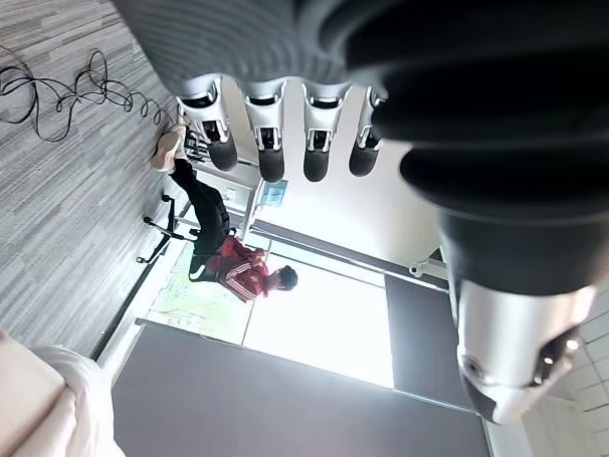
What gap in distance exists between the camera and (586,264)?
0.070 meters

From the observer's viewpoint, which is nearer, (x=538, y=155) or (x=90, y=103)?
(x=538, y=155)

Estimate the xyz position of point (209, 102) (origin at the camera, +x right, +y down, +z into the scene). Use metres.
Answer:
(-0.033, -0.043, 0.112)

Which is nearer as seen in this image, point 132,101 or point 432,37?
point 432,37

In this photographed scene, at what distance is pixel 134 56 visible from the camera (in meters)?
1.491

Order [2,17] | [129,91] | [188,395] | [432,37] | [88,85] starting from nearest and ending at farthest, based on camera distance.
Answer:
[432,37], [2,17], [88,85], [129,91], [188,395]

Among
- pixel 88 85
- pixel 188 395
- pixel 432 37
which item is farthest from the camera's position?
pixel 188 395

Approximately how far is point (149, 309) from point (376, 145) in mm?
2757

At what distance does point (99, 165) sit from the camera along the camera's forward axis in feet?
4.800

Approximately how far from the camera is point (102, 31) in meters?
1.236

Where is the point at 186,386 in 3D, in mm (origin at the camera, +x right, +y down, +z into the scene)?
(-795, 1065, 2102)

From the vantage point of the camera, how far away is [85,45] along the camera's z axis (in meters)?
1.174

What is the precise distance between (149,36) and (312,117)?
7.8 cm

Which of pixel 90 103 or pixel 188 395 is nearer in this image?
pixel 90 103

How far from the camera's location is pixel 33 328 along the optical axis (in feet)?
4.272

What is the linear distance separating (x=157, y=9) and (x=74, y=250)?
1.719 m

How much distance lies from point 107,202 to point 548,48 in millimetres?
1865

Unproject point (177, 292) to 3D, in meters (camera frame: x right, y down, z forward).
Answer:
(-1.067, 0.543, 2.657)

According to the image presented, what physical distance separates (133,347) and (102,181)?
1268 millimetres

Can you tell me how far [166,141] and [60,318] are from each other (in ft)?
3.731

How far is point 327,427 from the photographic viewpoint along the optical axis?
217.4 cm

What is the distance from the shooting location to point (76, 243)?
4.783ft

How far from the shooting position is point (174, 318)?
250.4 centimetres
